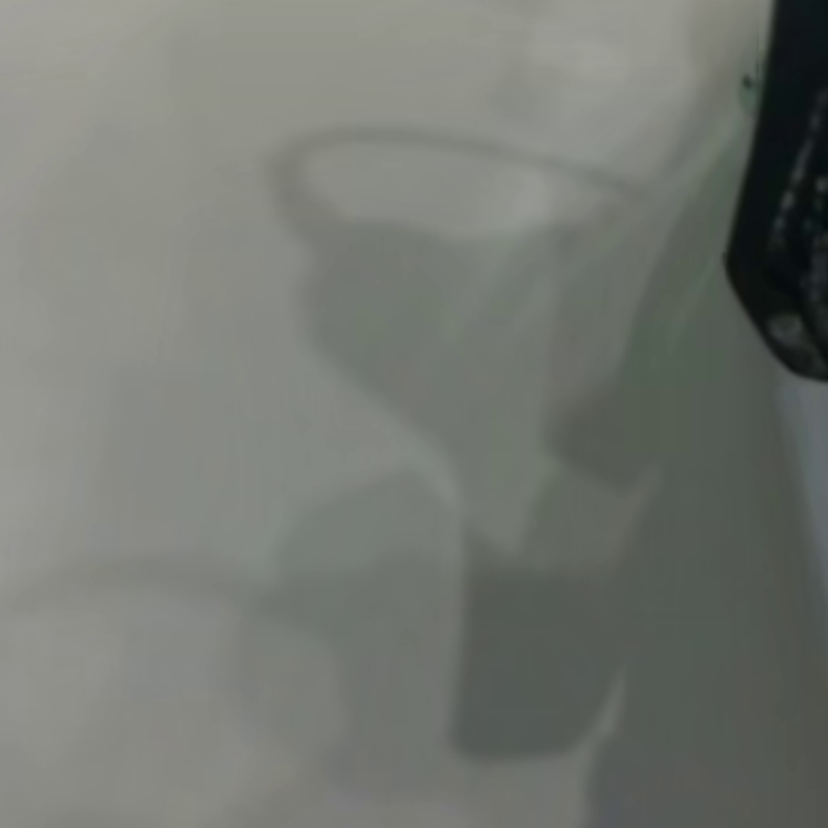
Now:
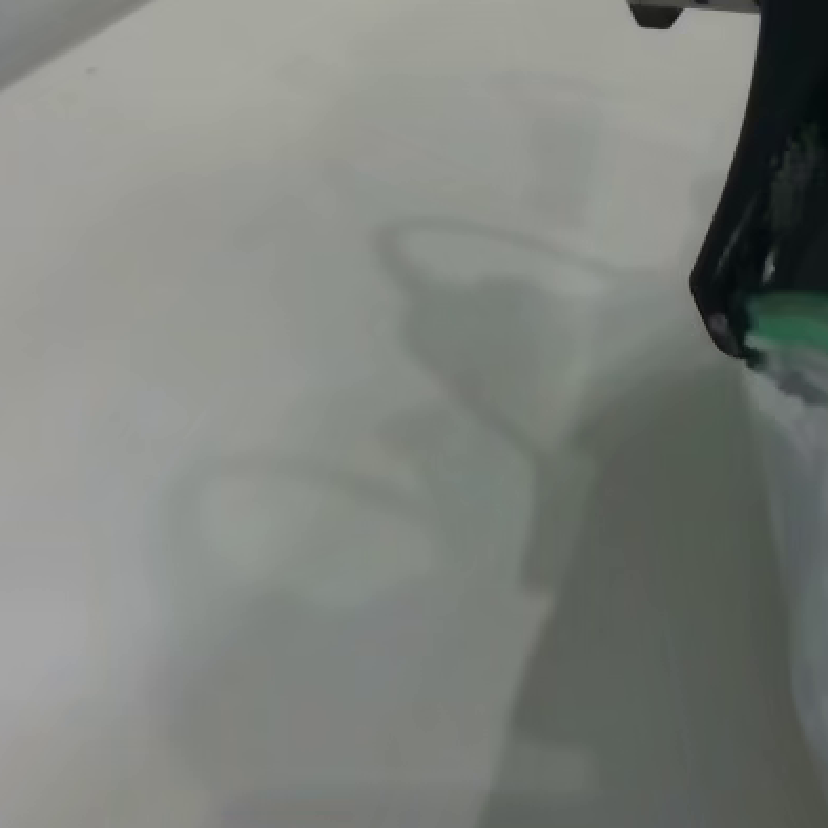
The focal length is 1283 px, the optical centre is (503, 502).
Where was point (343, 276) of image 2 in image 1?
[235, 79]
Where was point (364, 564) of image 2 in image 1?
[272, 435]
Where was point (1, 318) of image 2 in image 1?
out of view
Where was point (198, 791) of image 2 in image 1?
[80, 731]
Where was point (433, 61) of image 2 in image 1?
out of view
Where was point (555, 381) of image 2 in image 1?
[493, 189]
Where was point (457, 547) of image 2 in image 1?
[382, 405]
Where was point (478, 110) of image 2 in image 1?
out of view
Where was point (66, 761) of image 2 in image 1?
out of view
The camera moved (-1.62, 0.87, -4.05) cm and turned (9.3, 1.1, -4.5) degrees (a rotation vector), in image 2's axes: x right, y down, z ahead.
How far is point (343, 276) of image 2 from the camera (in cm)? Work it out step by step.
In image 1: (235, 79)
Lens distortion: small
Corrected for the turn = (235, 79) rotated by (-9.3, -1.1, 4.5) degrees = (245, 279)
Shift in x = 245 - 343 = -98 px
Pixels from centre = 245 - 503 = -258 px
Depth = (focal length × move right - pixels from centre × move ahead) / shift = (1283 × (-1.62) - (-258) × (-4.05)) / (-98) = (-2078.46 - 1044.9) / (-98) = -3123.36 / (-98) = 31.9 cm
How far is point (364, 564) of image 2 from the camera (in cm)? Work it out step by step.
In image 1: (272, 435)
Lens distortion: small
Corrected for the turn = (272, 435) rotated by (-9.3, -1.1, 4.5) degrees = (243, 625)
Shift in x = 243 - 364 = -121 px
Pixels from centre = 243 - 503 = -260 px
Depth = (focal length × move right - pixels from centre × move ahead) / shift = (1283 × (-1.62) - (-260) × (-4.05)) / (-121) = (-2078.46 - 1053) / (-121) = -3131.46 / (-121) = 25.9 cm
